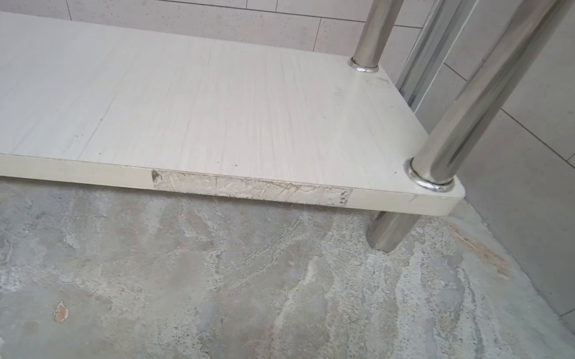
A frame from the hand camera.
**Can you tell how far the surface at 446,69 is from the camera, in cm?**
The camera is 42.9 cm from the surface at 446,69.

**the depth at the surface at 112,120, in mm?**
180 mm or so.

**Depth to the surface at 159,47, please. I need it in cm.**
Roughly 27.3 cm.

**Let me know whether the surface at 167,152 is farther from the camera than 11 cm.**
yes

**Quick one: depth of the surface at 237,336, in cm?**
About 16.4 cm.

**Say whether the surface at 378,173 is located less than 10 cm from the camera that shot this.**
no

